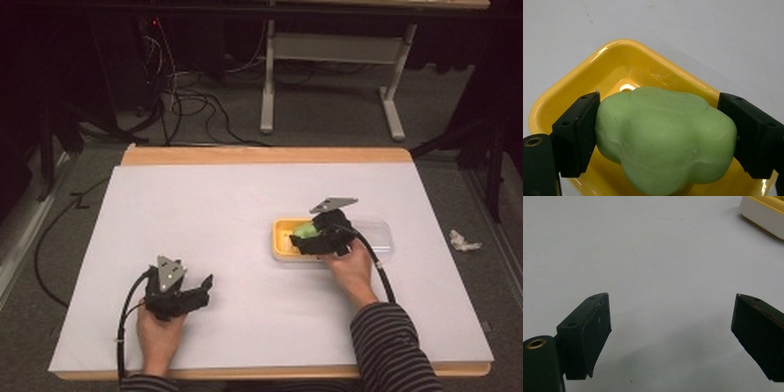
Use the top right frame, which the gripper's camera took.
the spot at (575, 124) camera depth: 66 mm
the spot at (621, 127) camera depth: 71 mm
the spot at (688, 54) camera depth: 171 mm
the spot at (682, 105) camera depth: 77 mm
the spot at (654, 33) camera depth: 184 mm
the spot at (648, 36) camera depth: 182 mm
